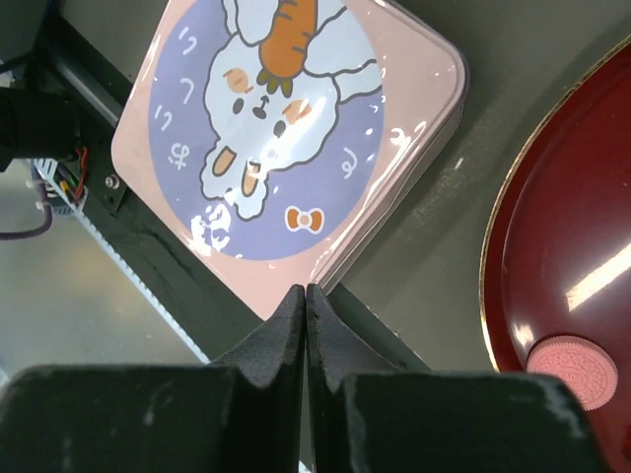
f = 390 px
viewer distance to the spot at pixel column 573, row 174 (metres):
0.206
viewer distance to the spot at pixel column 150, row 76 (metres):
0.250
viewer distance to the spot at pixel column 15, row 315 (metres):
0.521
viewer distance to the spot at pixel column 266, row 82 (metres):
0.217
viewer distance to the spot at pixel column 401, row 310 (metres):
0.273
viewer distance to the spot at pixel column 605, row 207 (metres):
0.203
